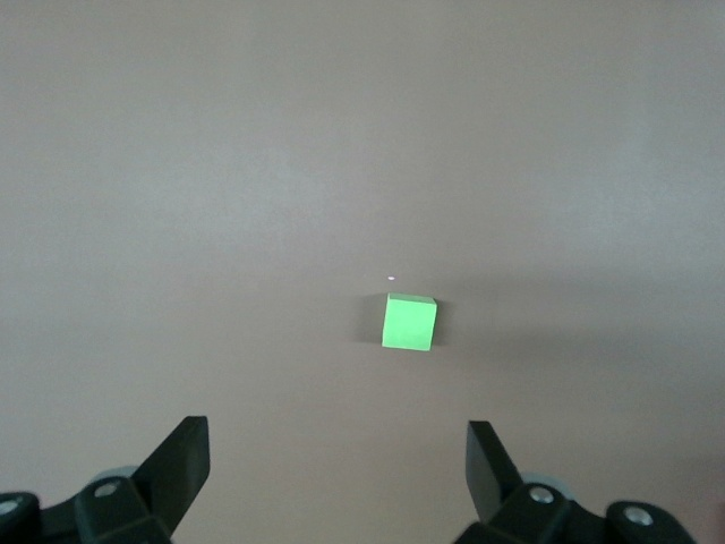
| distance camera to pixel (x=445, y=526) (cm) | 62.0 |
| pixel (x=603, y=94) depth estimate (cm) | 56.1 |
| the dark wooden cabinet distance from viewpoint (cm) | Not in the image |
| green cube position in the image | (x=409, y=322) |
